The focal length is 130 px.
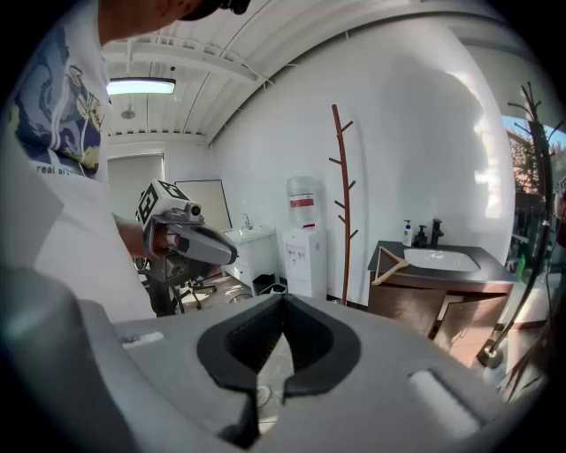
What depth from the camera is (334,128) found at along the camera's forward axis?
37.03 inches

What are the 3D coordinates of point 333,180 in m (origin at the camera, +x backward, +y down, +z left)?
(-1.062, -0.384, -0.423)

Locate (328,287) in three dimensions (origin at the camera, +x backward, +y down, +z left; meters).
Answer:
(-1.306, 0.642, -0.472)

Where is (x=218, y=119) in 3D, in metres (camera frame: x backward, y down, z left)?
(-1.930, -1.950, 1.187)

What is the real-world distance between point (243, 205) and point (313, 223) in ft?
4.527

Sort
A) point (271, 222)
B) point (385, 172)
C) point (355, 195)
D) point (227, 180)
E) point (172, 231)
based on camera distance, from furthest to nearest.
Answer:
point (227, 180) > point (271, 222) > point (355, 195) > point (385, 172) > point (172, 231)

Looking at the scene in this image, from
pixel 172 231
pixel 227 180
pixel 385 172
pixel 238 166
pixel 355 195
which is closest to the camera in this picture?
pixel 172 231

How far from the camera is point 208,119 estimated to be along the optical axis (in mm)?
1920

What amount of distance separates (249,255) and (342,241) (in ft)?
3.229

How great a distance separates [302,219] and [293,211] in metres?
0.112

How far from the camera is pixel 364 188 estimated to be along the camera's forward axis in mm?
900

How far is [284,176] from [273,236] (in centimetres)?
74.6

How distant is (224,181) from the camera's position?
2471mm

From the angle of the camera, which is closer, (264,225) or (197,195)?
(264,225)

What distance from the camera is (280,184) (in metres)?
1.478

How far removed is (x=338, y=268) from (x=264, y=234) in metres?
0.900

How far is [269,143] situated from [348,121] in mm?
951

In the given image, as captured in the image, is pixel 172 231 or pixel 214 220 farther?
pixel 214 220

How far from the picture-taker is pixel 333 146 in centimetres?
98.9

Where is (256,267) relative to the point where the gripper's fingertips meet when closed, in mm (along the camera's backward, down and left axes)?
(-1425, 437, 322)

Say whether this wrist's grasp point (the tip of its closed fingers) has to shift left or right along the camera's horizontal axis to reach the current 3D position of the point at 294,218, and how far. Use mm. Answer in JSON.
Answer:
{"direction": "right", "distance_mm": 102}

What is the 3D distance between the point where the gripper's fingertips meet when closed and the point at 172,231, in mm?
163

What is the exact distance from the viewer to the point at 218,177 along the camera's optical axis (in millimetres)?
2615

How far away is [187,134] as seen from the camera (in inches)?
85.77

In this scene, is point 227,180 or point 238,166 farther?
point 227,180

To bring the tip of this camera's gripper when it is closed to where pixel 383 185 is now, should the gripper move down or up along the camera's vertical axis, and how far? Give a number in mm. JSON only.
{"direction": "up", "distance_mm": 345}

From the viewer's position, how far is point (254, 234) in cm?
158.1
